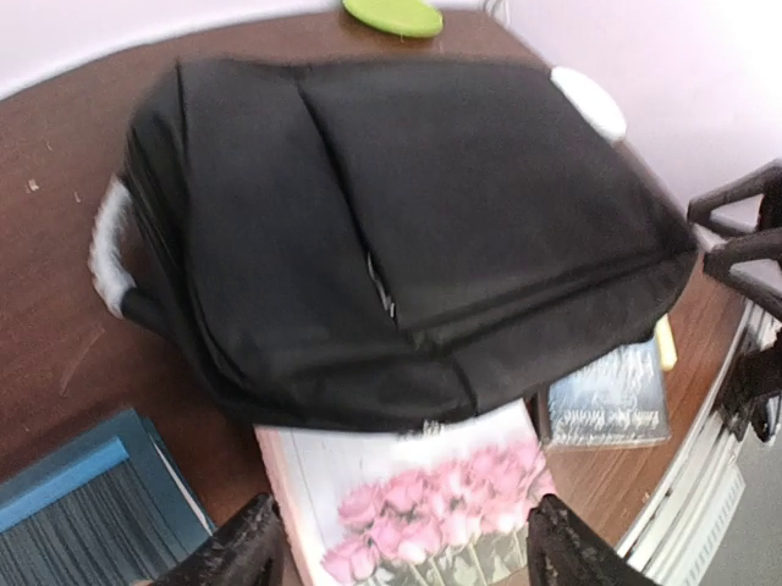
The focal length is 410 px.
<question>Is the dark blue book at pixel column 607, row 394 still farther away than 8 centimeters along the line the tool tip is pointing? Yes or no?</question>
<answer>Yes.</answer>
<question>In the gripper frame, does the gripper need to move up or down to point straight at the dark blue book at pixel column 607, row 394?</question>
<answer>In the gripper's own frame, the vertical direction toward the dark blue book at pixel column 607, row 394 is down.</answer>
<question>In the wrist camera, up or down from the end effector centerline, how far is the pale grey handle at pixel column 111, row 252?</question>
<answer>Looking through the wrist camera, the vertical separation between the gripper's forward line and the pale grey handle at pixel column 111, row 252 is 2.9 centimeters up.</answer>
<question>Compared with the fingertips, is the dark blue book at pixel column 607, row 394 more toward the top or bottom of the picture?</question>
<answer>The dark blue book at pixel column 607, row 394 is closer to the top edge than the fingertips.</answer>
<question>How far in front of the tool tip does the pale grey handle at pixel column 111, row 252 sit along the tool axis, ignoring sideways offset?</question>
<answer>The along-axis distance from the fingertips to the pale grey handle at pixel column 111, row 252 works out to 14.3 centimeters.</answer>
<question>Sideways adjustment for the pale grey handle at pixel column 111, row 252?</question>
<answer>The side offset from the fingertips to the pale grey handle at pixel column 111, row 252 works out to 18.4 centimeters left.</answer>
